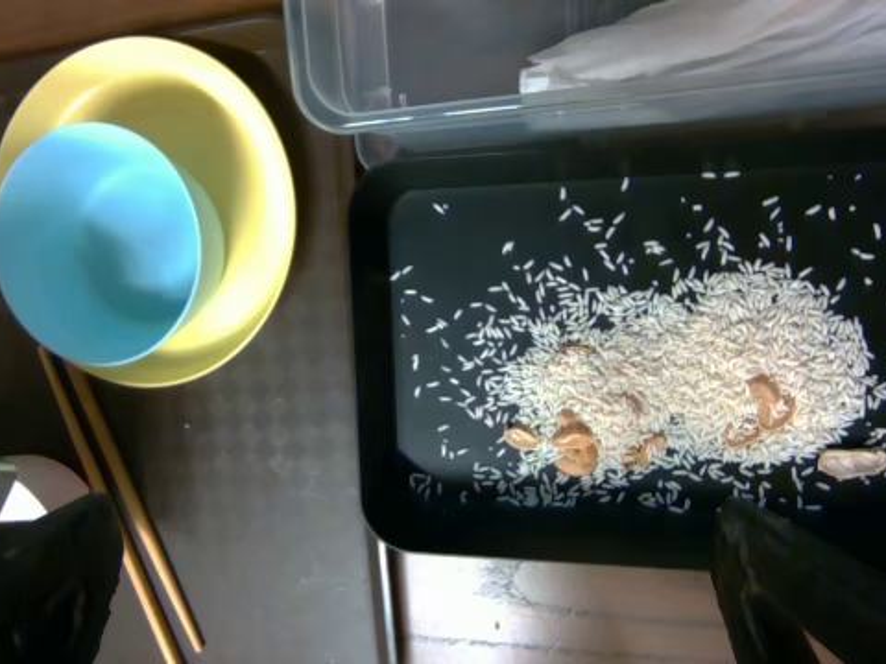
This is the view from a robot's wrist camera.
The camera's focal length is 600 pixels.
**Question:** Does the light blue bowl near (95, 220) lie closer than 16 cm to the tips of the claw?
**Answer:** no

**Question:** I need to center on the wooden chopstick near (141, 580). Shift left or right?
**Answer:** left

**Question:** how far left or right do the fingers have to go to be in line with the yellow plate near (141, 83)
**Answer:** left 14.7 cm

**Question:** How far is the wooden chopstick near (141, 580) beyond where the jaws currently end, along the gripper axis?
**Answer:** 19.5 cm

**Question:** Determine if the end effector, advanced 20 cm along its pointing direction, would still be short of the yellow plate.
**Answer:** yes

